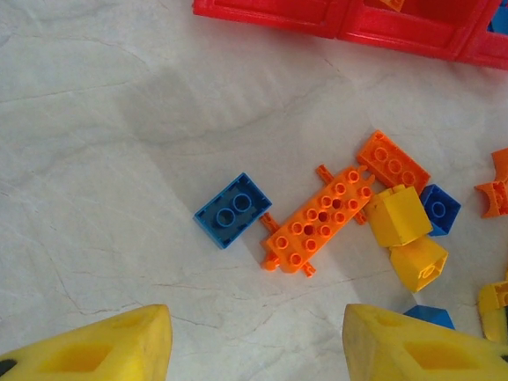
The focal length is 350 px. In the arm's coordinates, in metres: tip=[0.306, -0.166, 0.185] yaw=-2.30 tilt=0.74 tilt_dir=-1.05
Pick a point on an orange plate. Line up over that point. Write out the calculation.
Orange plate: pixel (319, 223)
Going straight down, the gripper lands at: (190, 296)
Gap right in the picture ≈ 0.093 m
Gap up in the picture ≈ 0.054 m
Picture right, in the arm's axes = (cos(yaw), sin(yaw)) = (cos(-2.30), sin(-2.30)) = (-0.666, -0.746)
Picture up, in the arm's axes = (-sin(yaw), cos(yaw)) = (0.746, -0.666)
Move = gap right × picture right + gap up × picture up = 0.093 × (-0.666, -0.746) + 0.054 × (0.746, -0.666) = (-0.022, -0.105) m
Target = tip + move = (0.306, -0.166) + (-0.022, -0.105) = (0.284, -0.271) m
Distance to move = √((-0.022)² + (-0.105)²) = 0.107 m
Already lined up (within 0.02 m)? 0.107 ≥ 0.02, so no
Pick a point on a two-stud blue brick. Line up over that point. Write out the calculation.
Two-stud blue brick: pixel (233, 211)
Going straight down, the gripper lands at: (190, 296)
Gap right in the picture ≈ 0.027 m
Gap up in the picture ≈ 0.059 m
Picture right, in the arm's axes = (cos(yaw), sin(yaw)) = (cos(-2.30), sin(-2.30)) = (-0.666, -0.746)
Picture up, in the arm's axes = (-sin(yaw), cos(yaw)) = (0.746, -0.666)
Move = gap right × picture right + gap up × picture up = 0.027 × (-0.666, -0.746) + 0.059 × (0.746, -0.666) = (0.026, -0.059) m
Target = tip + move = (0.306, -0.166) + (0.026, -0.059) = (0.332, -0.225) m
Distance to move = √(0.026² + (-0.059)²) = 0.064 m
Already lined up (within 0.02 m)? 0.064 ≥ 0.02, so no
